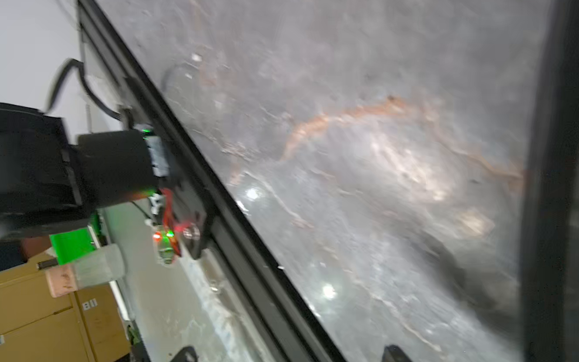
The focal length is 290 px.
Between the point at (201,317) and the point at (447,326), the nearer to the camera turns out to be the point at (447,326).
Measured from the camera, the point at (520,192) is 8.9 centimeters away.
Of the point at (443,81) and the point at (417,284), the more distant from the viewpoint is the point at (417,284).
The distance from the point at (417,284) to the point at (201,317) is 27.9 centimeters.
